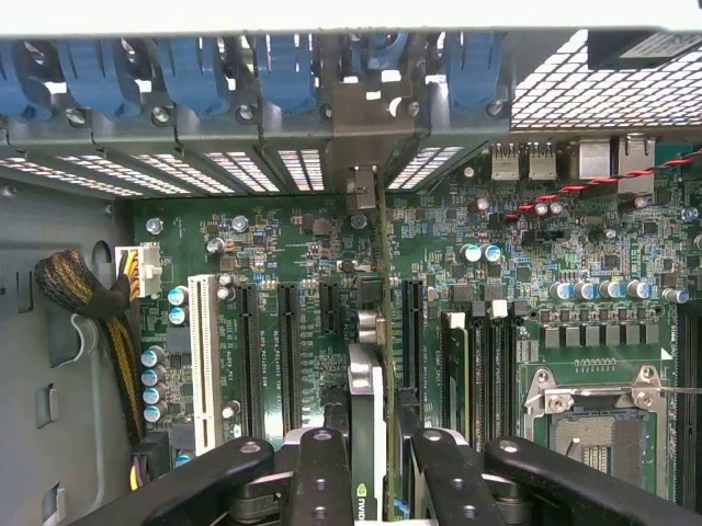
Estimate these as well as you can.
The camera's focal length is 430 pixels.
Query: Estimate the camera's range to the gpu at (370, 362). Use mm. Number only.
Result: 156
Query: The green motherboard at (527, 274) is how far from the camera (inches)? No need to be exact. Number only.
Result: 9
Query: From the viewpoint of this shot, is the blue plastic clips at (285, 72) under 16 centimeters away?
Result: Yep
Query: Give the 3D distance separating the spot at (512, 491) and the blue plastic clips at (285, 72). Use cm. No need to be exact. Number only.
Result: 10
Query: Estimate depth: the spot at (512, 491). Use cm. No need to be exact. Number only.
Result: 9
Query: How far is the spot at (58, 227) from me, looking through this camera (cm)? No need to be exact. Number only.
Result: 16
